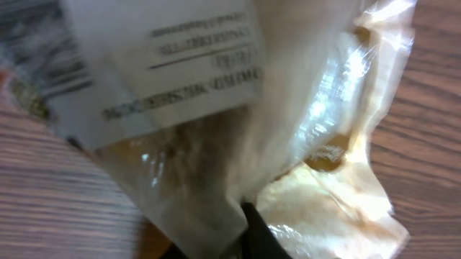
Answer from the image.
> In the wrist camera's image, what's the vertical gap between the barcode and the gripper's pointing direction?
0.063 m up
> Quick check: fingertips to the barcode, along the approach axis, how far?
0.011 m
> Left of the end effector or right of it, where's the barcode?
left
